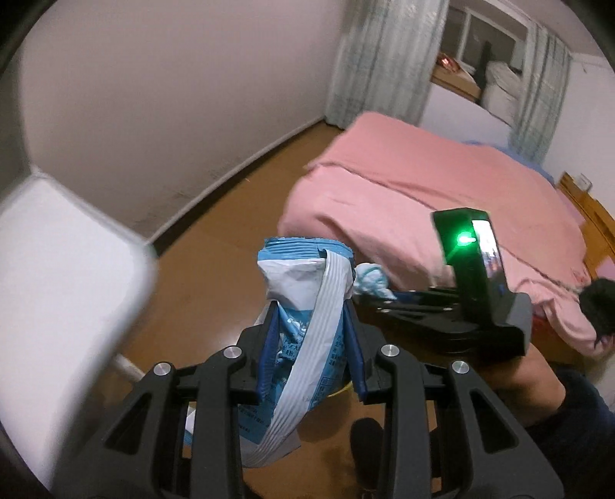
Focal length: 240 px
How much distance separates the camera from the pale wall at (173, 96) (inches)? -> 24.0 inches
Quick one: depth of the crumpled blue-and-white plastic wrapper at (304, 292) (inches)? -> 4.5 inches
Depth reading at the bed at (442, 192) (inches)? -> 33.7 inches
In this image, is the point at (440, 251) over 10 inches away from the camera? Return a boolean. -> true
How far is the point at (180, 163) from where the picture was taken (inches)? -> 32.1 inches
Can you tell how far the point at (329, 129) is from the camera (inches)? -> 99.0 inches
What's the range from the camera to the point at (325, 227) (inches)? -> 20.5 inches
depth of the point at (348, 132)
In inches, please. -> 44.6 inches
